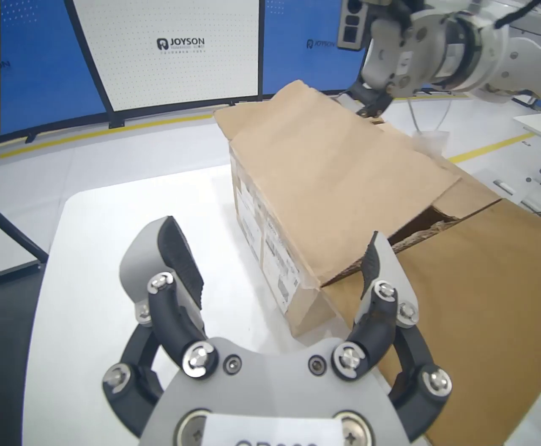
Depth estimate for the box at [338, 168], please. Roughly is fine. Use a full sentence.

The range from the camera to the box at [338, 168] is 0.2 m.

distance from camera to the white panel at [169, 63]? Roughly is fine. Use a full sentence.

Seen from the camera, the white panel at [169, 63] lies at a depth of 1.7 m.

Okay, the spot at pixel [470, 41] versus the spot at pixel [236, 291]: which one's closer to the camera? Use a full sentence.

For the spot at pixel [470, 41] versus the spot at pixel [236, 291], closer to the camera is the spot at pixel [470, 41].

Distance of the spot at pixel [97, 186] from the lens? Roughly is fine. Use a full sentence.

The camera sees the spot at pixel [97, 186] at a depth of 1.3 m.

